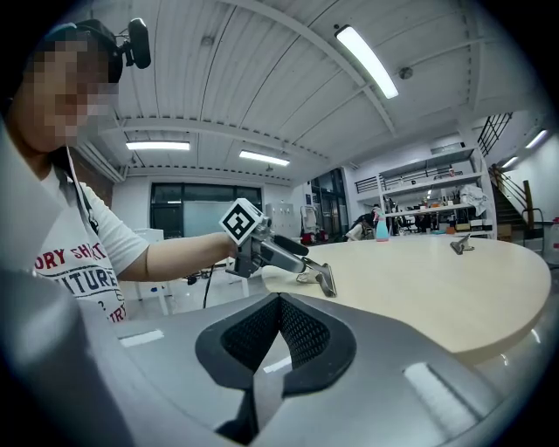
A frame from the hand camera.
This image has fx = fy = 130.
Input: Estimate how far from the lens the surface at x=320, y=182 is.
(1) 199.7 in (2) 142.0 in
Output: 1
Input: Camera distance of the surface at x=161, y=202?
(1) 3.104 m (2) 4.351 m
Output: 1
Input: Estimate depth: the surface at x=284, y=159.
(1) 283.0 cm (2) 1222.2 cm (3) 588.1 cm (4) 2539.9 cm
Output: 1
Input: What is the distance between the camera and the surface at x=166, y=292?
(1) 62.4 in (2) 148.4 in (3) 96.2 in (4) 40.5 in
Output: 1
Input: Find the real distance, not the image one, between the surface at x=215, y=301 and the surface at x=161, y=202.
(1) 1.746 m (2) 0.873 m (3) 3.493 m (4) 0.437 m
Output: 3
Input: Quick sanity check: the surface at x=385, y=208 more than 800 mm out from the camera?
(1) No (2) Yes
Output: 2
